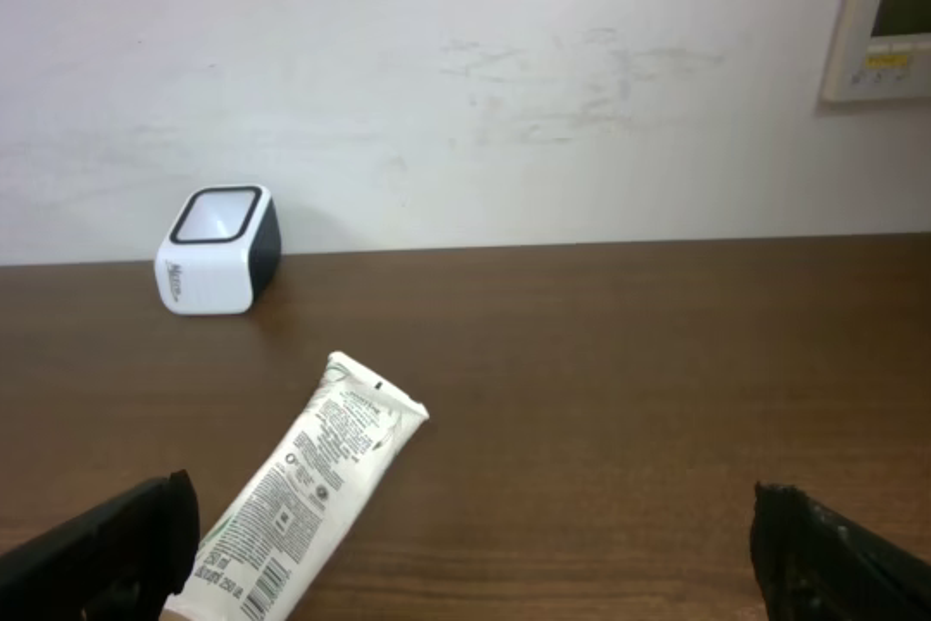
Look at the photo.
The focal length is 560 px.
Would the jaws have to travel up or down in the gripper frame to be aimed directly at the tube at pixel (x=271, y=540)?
down
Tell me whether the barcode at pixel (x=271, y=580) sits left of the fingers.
yes
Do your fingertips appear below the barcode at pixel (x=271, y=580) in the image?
no
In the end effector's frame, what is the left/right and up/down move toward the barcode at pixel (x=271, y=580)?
83 mm to the left and 138 mm down
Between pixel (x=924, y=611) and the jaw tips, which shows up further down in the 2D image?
pixel (x=924, y=611)
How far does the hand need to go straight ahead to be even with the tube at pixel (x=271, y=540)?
approximately 113 mm
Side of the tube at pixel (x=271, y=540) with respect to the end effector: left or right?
left
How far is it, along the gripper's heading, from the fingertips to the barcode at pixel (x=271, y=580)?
approximately 99 mm
